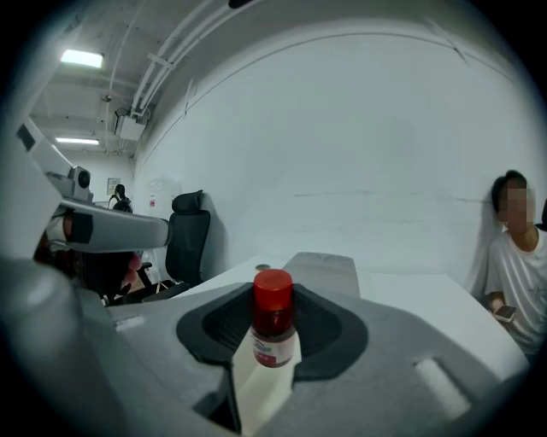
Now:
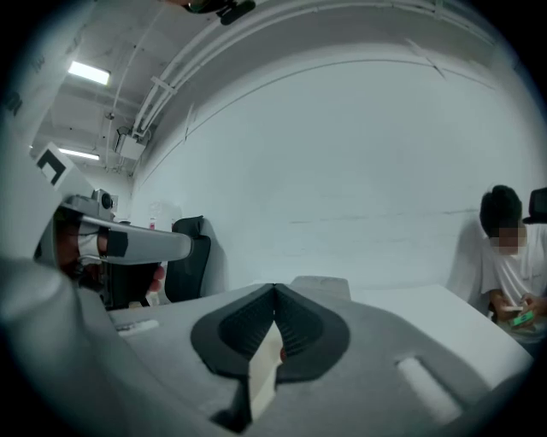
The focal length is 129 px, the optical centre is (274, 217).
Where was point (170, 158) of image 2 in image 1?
[170, 134]
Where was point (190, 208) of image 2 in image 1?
[190, 183]
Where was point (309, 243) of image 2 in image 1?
[314, 218]
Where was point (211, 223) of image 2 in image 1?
[211, 197]
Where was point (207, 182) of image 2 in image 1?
[207, 155]
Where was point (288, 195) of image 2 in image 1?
[292, 165]
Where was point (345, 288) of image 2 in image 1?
[351, 267]
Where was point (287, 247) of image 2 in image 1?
[290, 222]
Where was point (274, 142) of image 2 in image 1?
[279, 109]
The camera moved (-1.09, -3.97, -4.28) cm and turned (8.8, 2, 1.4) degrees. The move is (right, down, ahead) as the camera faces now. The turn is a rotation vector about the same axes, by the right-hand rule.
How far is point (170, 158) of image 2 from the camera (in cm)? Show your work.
Match in image 1: (170, 134)
Lens distortion: too large to triangulate
Depth: about 135.5 cm
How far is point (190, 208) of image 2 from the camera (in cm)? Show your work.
Match in image 1: (190, 183)
Lens distortion: too large to triangulate
Depth: about 101.7 cm
